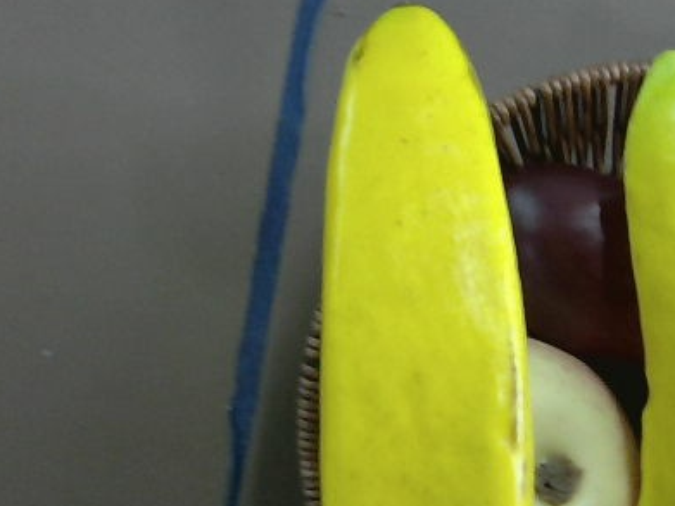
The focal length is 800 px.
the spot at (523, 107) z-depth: 0.250 metres.
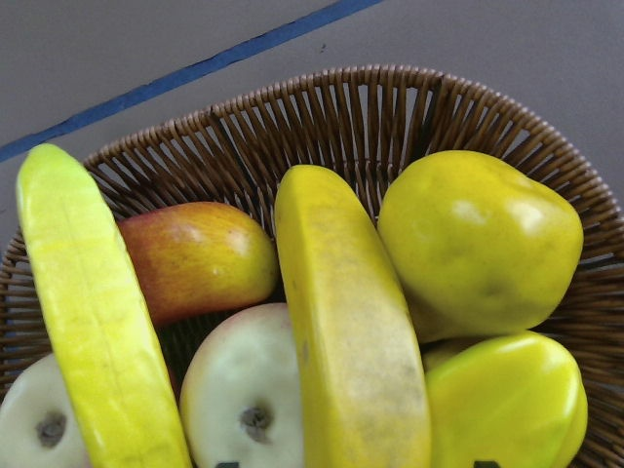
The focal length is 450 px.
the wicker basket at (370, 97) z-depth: 0.206 metres.
